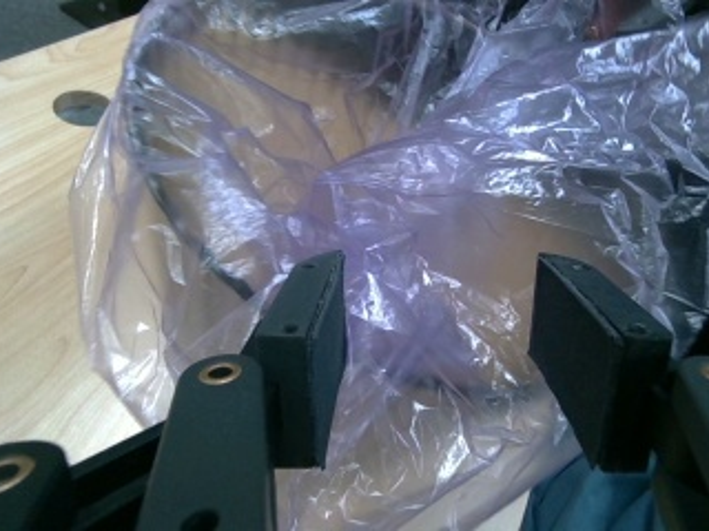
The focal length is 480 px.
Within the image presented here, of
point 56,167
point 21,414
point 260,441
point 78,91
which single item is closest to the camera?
point 260,441

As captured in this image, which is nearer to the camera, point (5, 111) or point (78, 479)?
point (78, 479)

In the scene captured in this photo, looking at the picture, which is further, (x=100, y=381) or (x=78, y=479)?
(x=100, y=381)

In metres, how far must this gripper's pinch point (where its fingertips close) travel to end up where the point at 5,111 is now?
0.48

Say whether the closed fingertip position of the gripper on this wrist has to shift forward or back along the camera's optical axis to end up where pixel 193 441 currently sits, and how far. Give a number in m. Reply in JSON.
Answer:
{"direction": "back", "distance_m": 0.053}

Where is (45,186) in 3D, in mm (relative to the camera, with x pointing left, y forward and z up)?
(247, 409, 63)

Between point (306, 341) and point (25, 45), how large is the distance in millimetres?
1718

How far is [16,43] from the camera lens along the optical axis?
1.40m

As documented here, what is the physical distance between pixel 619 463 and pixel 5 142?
499mm

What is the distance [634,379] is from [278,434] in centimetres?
5.5

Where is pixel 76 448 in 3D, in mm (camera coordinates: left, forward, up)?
(170, 311, -113)

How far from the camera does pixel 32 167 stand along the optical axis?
1.367 feet

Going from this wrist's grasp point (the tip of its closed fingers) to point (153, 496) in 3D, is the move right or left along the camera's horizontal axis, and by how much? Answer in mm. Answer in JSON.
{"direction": "left", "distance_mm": 41}

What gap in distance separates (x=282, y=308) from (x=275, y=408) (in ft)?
0.05

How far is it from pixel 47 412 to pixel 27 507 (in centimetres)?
31.4

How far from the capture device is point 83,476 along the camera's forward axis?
0.06 m

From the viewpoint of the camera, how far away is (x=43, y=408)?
1.045 feet

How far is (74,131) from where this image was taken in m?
0.45

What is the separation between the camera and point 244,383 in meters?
0.07

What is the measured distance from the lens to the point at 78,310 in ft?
1.18

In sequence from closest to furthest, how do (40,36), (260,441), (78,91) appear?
(260,441) < (78,91) < (40,36)

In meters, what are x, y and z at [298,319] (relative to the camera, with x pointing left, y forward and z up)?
(0.009, 0.080, -0.009)

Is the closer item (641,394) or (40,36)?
(641,394)

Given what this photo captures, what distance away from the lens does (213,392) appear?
6.8 cm

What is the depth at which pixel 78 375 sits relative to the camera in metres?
0.34

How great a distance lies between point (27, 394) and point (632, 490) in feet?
1.46

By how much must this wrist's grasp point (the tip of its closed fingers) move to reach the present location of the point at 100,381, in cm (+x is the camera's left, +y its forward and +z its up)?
(18.8, 22.4, -7.0)
